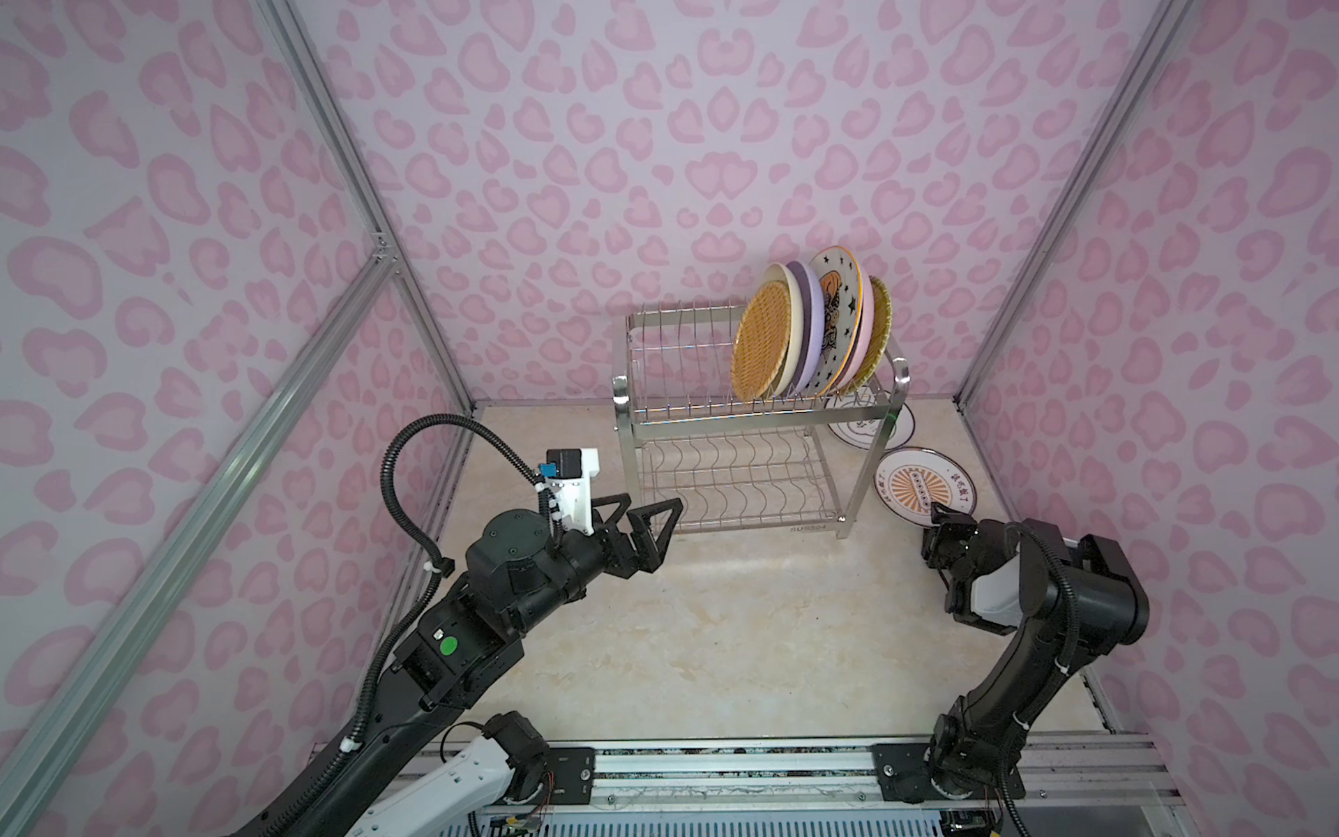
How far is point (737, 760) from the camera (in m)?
0.768
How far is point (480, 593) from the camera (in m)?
0.470
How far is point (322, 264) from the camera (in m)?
0.804
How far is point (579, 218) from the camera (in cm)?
93.8
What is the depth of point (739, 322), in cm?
84.4
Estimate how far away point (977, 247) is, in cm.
98.5
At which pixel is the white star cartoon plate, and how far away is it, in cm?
(838, 270), 74.2 cm
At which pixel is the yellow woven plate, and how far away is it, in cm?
(883, 331), 70.0 cm
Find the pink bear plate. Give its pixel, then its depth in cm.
(866, 337), 68.0 cm
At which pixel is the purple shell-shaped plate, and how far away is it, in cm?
(814, 310), 67.6 cm
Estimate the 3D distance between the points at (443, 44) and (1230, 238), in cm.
108.2
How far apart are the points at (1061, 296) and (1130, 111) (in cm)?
28.6
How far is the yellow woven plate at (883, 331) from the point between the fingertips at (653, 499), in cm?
38.1
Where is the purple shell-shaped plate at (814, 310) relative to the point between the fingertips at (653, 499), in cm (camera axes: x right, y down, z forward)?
20.5, -24.1, 4.8
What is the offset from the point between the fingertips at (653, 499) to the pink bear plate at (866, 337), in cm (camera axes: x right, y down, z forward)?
27.4, -20.6, 5.2
